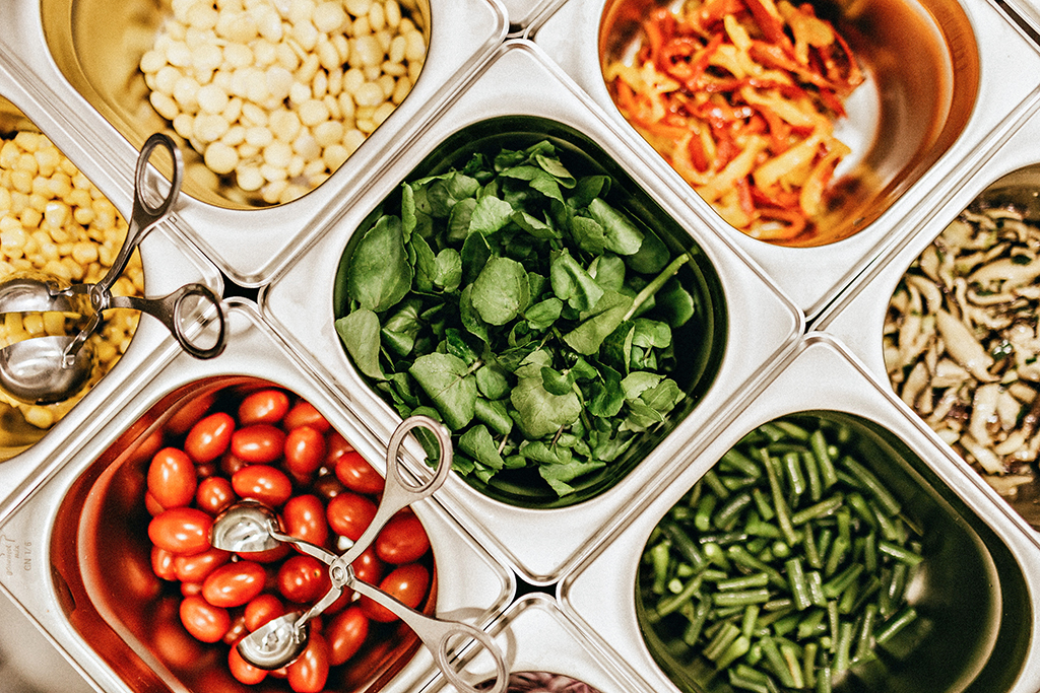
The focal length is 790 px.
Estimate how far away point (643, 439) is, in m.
0.36
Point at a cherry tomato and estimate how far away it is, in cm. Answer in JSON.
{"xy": [399, 590], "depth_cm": 36.4}
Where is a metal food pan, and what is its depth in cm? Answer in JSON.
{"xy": [589, 128], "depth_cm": 35.4}
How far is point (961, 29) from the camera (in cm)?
37.2
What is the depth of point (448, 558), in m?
0.35
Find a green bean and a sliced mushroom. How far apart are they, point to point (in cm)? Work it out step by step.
Green bean: at (872, 485), depth ~ 38.4 cm
Sliced mushroom: at (964, 346), depth ~ 38.6 cm
Offset in the image plane ~ 8.2 cm
Depth offset = 38.6 - 38.4 = 0.2 cm
Straight-line distance = sqrt(offset in the image plane**2 + depth offset**2) = sqrt(8.2**2 + 0.2**2) = 8.2 cm
